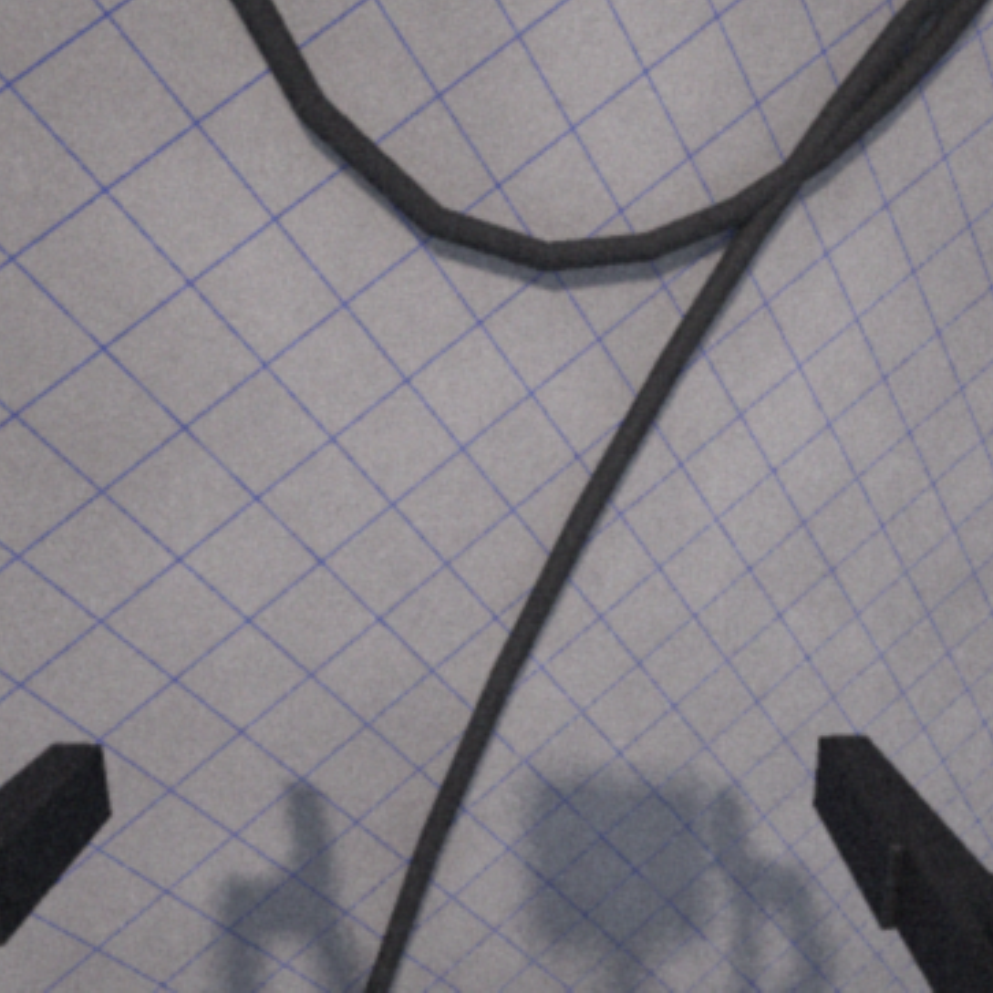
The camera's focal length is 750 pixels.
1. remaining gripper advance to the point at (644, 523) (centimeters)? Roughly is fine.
That'd be 9cm.
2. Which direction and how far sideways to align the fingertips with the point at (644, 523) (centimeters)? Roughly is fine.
It comes to 4cm to the right.
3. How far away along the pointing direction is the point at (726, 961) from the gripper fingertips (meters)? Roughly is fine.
Approx. 0.12m.
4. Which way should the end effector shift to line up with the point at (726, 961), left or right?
For the point at (726, 961), it's right.
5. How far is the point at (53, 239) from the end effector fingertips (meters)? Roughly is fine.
0.12m, roughly.
